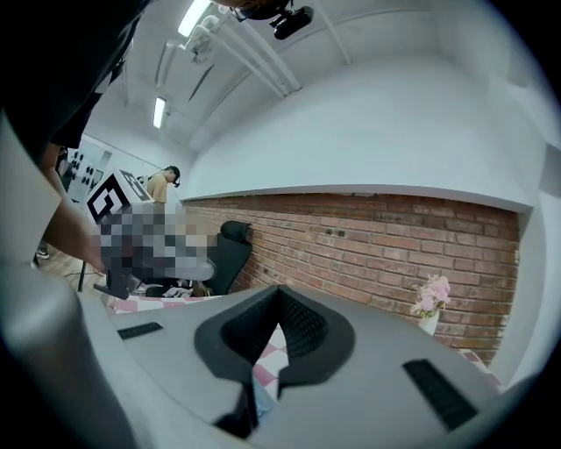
Note to self: check how much farther pixel (276, 118) is from the camera than pixel (321, 172). Use centimetres. A rough figure will do.

about 50 cm

Note to self: check how much farther pixel (195, 121) is from the camera than pixel (354, 217). Use centimetres. A rough figure will do.

about 169 cm

Tell me the distance between the camera and pixel (340, 273). Use centimetres. A rough figure will do.

about 64 cm

